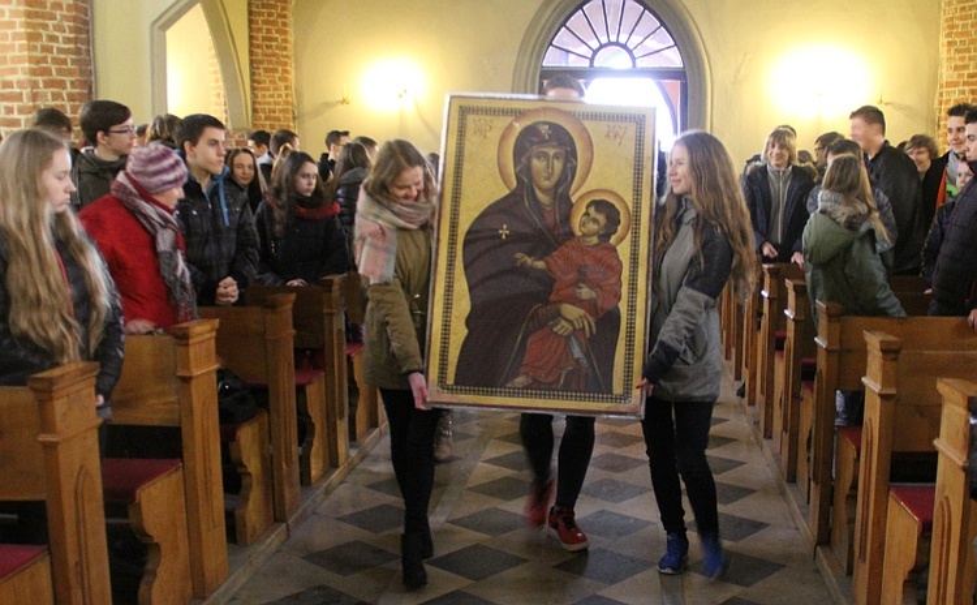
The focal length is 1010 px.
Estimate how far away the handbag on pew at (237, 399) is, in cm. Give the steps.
Edge pixels: (226, 367), (226, 425)
Physical size ≈ 22.2 cm
Size in pixels = 425 − 367 = 58 px
Depth = focal length × physical size ÷ size in pixels = 1010 × 22.2 ÷ 58 = 386.6 cm
